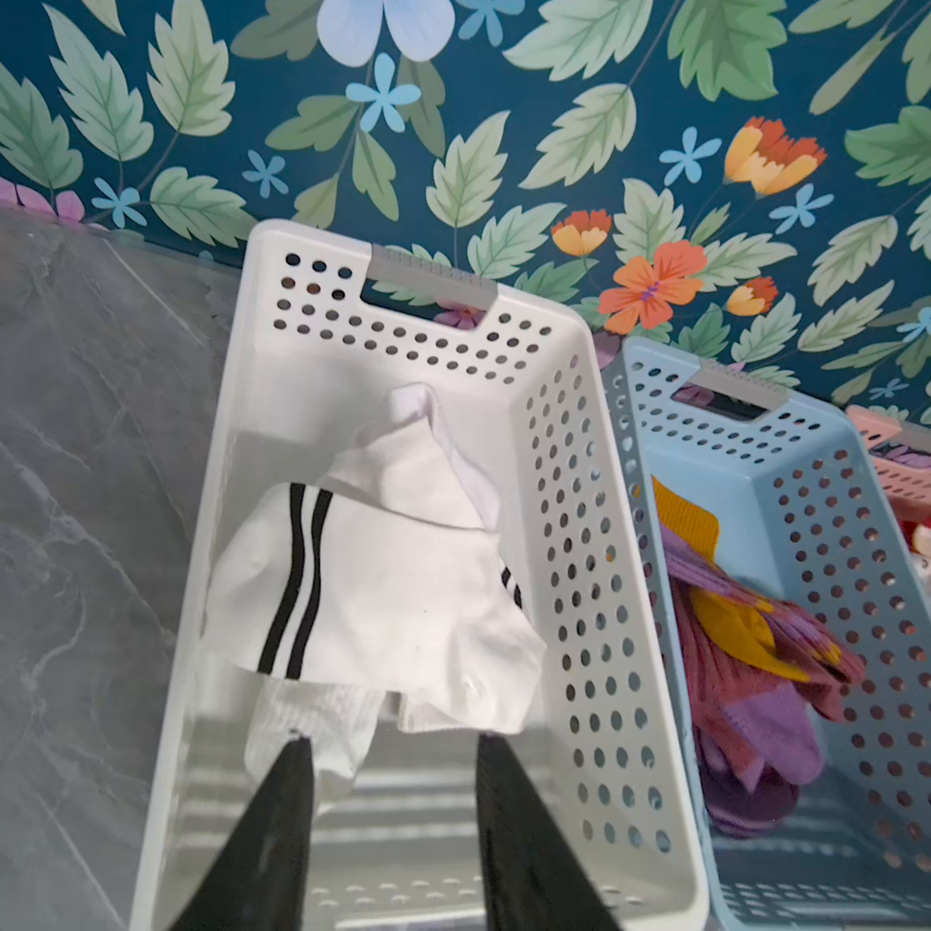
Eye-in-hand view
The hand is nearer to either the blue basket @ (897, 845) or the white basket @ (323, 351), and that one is the white basket.
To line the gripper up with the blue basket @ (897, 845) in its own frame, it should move 294 mm right and 239 mm down.
